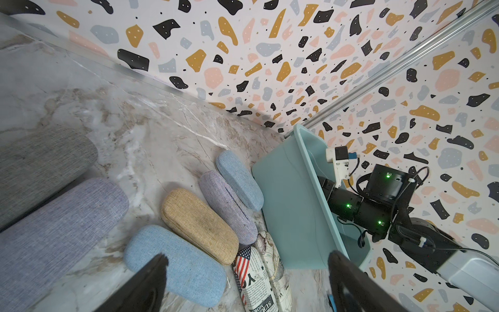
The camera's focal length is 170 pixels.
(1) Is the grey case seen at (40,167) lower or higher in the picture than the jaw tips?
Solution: higher
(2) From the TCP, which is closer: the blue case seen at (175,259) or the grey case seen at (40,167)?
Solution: blue case
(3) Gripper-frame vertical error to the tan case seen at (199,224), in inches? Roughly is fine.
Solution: 5 down
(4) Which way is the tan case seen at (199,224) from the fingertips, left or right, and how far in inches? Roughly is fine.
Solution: 3 to the left
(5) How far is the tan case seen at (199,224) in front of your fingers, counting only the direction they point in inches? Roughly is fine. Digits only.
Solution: 6
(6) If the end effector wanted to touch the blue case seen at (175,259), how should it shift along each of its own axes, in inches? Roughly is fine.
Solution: 4 to the left, 5 down, 4 forward
